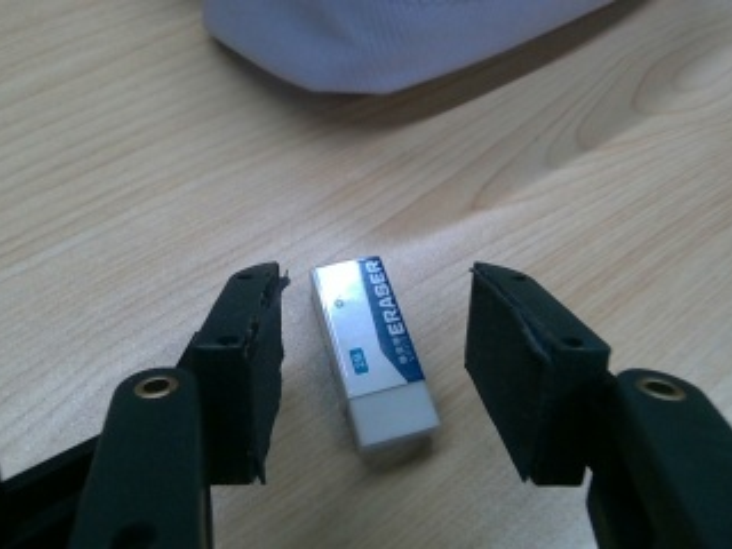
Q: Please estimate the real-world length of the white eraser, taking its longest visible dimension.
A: 0.044 meters.
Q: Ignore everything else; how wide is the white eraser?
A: 0.018 meters.
